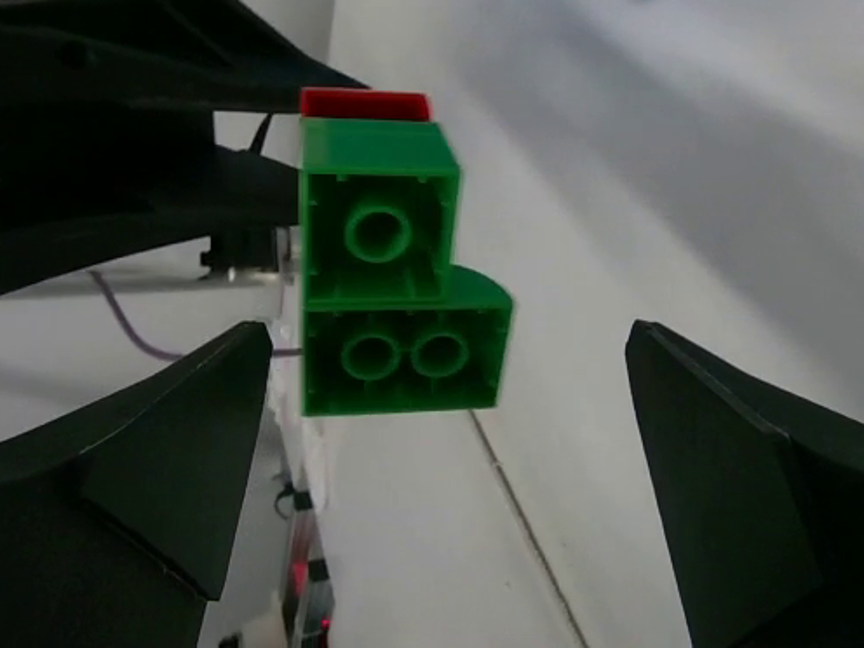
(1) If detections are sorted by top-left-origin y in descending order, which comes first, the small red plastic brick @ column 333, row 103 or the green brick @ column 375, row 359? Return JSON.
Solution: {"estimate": "the green brick"}
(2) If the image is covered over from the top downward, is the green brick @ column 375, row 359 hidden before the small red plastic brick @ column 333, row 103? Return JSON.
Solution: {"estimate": "no"}
